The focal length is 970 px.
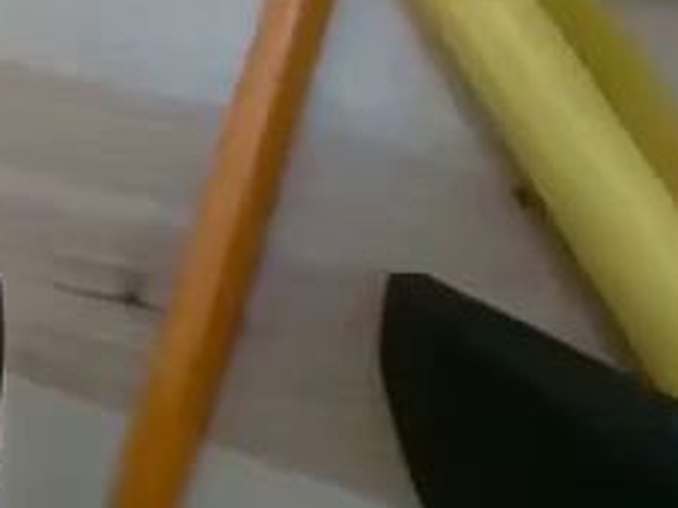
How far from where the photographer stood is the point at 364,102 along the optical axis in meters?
0.12

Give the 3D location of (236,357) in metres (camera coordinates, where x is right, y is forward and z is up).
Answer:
(-0.012, 0.111, -0.012)

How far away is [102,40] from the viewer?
0.12m

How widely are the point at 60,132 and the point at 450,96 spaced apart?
4.6 cm

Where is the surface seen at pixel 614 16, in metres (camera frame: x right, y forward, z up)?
(0.030, 0.117, 0.027)

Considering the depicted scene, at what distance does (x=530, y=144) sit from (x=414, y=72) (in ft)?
0.05

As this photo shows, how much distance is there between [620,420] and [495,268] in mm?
38

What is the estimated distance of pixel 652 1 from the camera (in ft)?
0.39

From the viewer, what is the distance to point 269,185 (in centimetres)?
11.3

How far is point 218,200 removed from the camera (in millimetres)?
111

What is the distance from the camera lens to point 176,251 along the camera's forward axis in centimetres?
11.2

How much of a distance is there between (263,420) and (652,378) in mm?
40

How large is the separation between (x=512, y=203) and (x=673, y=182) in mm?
17

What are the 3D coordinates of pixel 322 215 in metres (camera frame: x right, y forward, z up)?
(-0.002, 0.114, 0.005)

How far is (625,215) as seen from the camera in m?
0.11

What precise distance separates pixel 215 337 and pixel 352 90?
0.108ft

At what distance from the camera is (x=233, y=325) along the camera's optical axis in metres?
0.11

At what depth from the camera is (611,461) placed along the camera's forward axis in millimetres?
76
